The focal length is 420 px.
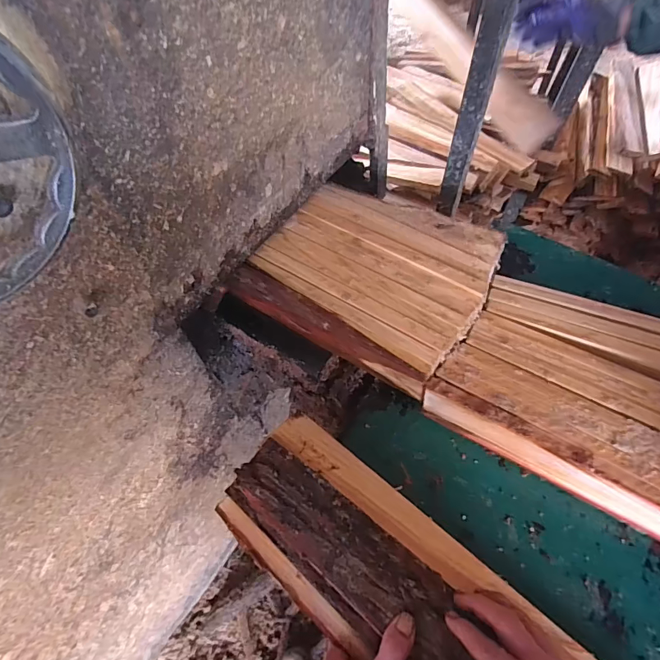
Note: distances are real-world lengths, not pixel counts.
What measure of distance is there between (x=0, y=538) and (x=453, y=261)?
0.603 metres

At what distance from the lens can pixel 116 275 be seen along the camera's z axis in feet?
1.274

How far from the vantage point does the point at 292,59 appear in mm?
447

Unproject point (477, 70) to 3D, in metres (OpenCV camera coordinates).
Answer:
(0.218, -0.384, 0.618)

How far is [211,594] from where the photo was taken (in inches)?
43.79

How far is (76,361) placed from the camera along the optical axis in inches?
15.63

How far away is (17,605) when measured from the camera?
493 mm

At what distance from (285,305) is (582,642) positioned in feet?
1.614

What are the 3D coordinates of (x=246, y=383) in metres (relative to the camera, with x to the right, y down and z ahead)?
(-0.134, 0.086, 0.668)

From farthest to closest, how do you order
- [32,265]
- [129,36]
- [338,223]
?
[338,223] → [129,36] → [32,265]

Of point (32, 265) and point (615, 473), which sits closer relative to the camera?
point (32, 265)

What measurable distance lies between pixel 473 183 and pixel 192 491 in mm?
896

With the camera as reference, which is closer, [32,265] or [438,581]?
[32,265]

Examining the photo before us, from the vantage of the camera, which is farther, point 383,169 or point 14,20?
point 383,169

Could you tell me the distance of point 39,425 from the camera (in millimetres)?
397

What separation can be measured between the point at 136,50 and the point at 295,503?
421mm

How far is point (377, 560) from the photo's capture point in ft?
1.344

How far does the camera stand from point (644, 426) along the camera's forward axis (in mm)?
468

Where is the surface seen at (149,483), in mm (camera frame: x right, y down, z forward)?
(-266, 226, 614)

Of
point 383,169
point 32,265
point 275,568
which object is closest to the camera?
point 32,265

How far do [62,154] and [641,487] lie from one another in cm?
58.8

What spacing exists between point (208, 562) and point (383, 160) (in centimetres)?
100.7

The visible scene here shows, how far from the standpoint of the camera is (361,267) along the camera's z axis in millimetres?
560
